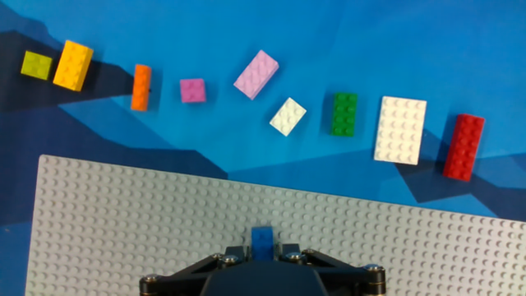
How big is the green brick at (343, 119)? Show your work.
Physical span: about 3.0 cm
Edge pixels: (342, 135), (346, 94)
Span in the image = sqrt((346 - 342)^2 + (135 - 94)^2) = 41 px
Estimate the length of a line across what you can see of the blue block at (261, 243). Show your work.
Physical span: about 1.6 cm
Edge pixels: (251, 243), (273, 243)
Span in the image = 273 - 251 = 22 px
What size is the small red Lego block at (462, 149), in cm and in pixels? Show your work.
Physical span: about 4.9 cm
Edge pixels: (455, 179), (471, 115)
Span in the image = sqrt((471 - 455)^2 + (179 - 115)^2) = 66 px
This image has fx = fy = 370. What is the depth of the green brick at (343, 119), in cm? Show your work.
Distance from the camera = focal length * physical span / span in the image = 370 * 3.0 / 41 = 27.1 cm
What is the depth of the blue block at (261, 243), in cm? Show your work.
Distance from the camera = focal length * physical span / span in the image = 370 * 1.6 / 22 = 26.9 cm
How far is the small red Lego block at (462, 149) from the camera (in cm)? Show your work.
Distance from the camera = focal length * physical span / span in the image = 370 * 4.9 / 66 = 27.5 cm
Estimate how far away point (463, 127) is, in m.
0.277
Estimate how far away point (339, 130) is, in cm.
27.3
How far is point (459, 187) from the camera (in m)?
0.288
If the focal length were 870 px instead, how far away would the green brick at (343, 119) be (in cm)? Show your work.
Distance from the camera = focal length * physical span / span in the image = 870 * 3.0 / 41 = 63.7 cm
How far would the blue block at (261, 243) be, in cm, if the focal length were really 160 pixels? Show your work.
Distance from the camera = focal length * physical span / span in the image = 160 * 1.6 / 22 = 11.6 cm
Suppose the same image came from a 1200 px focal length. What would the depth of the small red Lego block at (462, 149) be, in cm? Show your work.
Distance from the camera = focal length * physical span / span in the image = 1200 * 4.9 / 66 = 89.1 cm
